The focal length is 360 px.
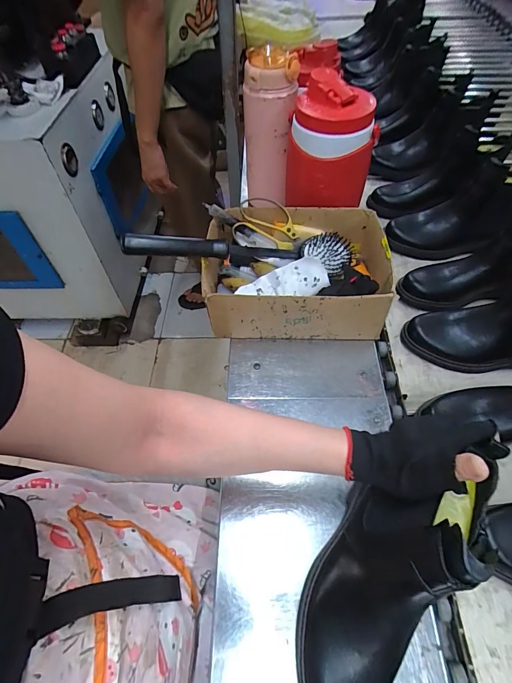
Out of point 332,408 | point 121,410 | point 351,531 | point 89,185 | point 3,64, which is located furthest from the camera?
point 89,185

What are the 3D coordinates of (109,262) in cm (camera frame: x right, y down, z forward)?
(-60.2, -32.3, 148.5)

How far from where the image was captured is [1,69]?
0.94 m

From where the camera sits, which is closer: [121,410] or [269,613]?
[121,410]

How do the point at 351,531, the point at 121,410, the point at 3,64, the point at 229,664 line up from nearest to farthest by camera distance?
1. the point at 121,410
2. the point at 351,531
3. the point at 229,664
4. the point at 3,64

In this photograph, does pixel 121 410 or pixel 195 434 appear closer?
pixel 121 410

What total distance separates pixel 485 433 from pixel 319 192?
47.7 centimetres

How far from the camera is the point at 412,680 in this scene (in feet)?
1.13

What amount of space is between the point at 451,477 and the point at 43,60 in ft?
5.20

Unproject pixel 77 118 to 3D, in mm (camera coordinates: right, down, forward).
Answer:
(-525, -659, 1064)

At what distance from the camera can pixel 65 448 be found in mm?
256

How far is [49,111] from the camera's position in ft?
3.28

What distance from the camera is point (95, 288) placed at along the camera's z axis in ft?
4.23

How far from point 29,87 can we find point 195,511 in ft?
4.01

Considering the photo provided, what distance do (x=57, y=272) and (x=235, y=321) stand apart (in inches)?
37.58

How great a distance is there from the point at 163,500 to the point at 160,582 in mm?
94

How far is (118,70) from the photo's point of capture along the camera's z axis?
923mm

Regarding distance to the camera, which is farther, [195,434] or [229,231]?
[229,231]

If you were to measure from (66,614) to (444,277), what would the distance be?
66.0 centimetres

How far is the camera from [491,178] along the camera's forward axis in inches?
24.44

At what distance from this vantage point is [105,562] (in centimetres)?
32.0

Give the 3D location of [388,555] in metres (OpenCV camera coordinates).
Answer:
(0.117, 0.190, 0.321)

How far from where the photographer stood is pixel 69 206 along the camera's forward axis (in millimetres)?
1045
